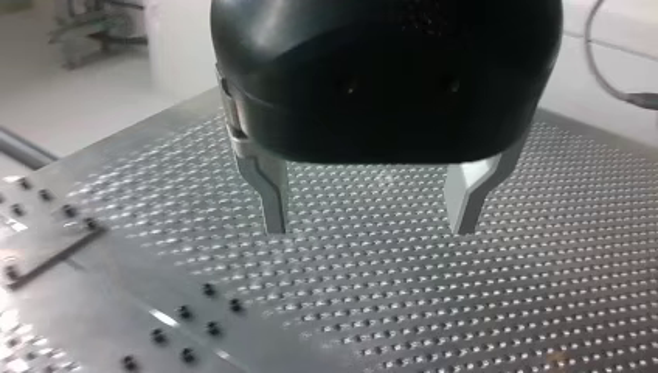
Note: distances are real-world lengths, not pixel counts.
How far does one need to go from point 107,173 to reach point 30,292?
173mm

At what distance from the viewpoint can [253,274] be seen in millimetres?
450

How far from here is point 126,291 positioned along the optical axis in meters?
0.413

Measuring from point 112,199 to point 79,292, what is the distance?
12.6 cm

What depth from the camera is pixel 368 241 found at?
0.509 m

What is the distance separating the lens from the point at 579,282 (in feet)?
1.676

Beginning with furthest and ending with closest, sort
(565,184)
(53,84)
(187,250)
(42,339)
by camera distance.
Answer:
(53,84)
(565,184)
(187,250)
(42,339)

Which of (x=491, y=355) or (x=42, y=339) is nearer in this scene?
(x=42, y=339)

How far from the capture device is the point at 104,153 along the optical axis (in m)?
0.560

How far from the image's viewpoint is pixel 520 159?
2.309 ft

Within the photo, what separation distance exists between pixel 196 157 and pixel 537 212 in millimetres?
434

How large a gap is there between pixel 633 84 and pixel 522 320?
60.2cm

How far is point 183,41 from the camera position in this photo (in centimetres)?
189.6

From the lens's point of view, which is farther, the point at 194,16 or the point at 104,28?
the point at 104,28

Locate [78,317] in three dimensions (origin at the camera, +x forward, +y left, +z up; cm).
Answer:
(38.6, 20.9, -9.5)

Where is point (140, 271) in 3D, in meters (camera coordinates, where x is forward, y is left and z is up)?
(0.433, 0.177, -0.064)

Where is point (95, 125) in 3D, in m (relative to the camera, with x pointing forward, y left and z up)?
(1.792, 0.904, 0.287)

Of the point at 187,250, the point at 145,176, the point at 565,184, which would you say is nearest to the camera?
the point at 187,250

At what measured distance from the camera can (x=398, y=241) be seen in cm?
52.1

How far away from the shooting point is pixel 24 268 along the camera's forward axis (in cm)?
41.1

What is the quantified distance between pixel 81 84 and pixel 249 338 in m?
1.997

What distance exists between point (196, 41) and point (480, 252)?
1.659m

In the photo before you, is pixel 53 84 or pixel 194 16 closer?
pixel 194 16
